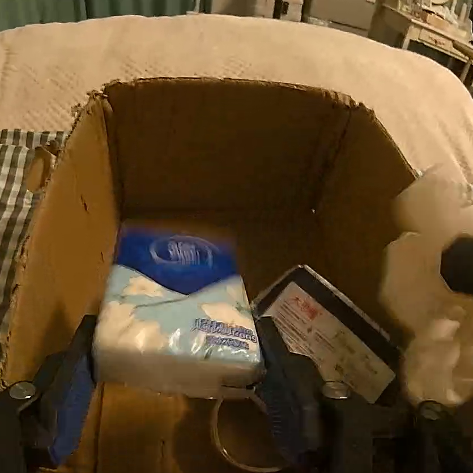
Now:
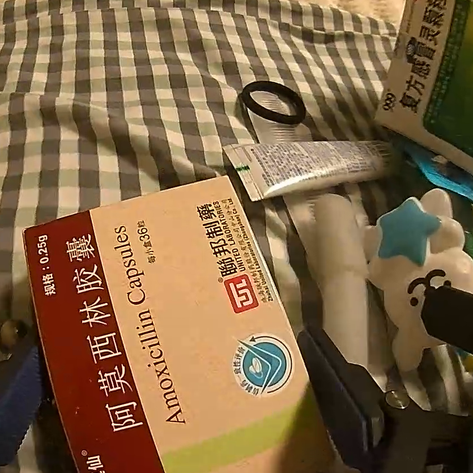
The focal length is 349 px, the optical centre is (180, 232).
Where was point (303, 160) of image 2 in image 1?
hidden
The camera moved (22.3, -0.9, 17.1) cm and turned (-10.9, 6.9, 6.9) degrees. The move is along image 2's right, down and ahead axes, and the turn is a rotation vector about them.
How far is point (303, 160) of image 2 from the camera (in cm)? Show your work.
Same point in image 1: hidden, so can't triangulate
Estimated depth ≈ 14.3 cm
